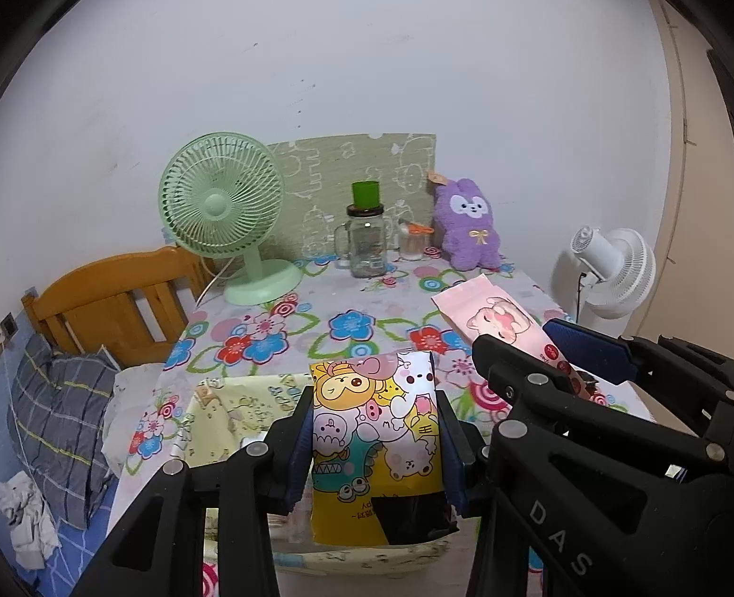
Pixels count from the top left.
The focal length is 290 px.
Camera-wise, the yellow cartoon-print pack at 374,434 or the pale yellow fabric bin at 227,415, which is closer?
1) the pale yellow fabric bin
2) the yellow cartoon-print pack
2

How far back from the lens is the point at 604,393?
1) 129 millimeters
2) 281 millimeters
2

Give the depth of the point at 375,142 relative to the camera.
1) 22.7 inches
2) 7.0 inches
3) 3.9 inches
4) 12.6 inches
1

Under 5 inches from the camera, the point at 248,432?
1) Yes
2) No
2

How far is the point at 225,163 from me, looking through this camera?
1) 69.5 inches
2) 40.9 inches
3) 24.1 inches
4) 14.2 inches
4

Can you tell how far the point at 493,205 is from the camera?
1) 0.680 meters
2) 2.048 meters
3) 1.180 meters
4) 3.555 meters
1

